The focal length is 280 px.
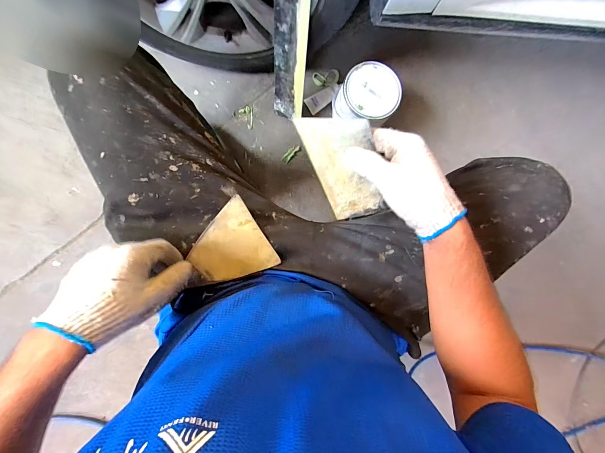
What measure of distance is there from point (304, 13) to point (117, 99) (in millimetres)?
496

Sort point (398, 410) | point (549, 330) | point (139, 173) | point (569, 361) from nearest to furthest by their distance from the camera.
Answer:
point (398, 410)
point (139, 173)
point (569, 361)
point (549, 330)

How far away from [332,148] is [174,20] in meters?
0.620

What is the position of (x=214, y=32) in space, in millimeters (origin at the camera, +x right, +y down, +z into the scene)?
(-229, -503, 729)

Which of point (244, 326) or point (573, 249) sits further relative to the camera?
point (573, 249)

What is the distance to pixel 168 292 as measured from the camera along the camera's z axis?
0.313m

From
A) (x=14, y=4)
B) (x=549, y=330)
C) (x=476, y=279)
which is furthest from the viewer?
(x=549, y=330)

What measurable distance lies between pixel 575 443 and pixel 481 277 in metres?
1.131

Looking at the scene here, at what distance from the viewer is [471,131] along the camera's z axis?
91.8cm

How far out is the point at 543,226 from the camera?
0.379m

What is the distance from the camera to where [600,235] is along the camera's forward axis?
0.893 metres

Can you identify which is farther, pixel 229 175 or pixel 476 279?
pixel 229 175

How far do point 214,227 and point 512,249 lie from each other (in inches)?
15.94

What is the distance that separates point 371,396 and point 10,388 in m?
0.296

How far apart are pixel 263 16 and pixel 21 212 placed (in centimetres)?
82.6

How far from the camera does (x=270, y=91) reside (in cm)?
83.7

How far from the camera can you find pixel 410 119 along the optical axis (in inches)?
35.73

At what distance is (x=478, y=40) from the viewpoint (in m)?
0.898

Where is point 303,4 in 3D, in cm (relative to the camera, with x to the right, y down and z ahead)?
(0.2, -48.4, 61.3)

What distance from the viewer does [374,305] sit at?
15.69 inches

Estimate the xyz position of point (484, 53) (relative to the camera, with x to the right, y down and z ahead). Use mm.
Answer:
(587, -558, 906)

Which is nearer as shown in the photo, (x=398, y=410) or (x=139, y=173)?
(x=398, y=410)

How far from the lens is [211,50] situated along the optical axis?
2.462 ft
